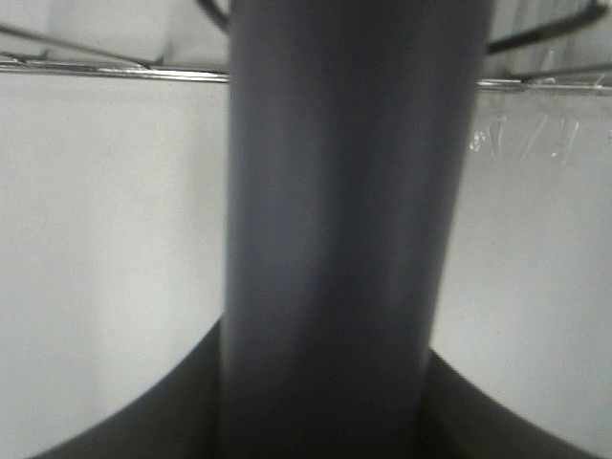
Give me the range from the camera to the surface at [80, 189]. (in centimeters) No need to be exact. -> 17
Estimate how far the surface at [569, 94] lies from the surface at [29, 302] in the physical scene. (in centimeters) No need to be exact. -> 20
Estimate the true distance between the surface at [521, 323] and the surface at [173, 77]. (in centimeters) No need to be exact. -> 15
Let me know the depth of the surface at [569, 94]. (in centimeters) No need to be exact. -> 15
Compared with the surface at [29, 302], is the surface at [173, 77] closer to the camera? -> yes
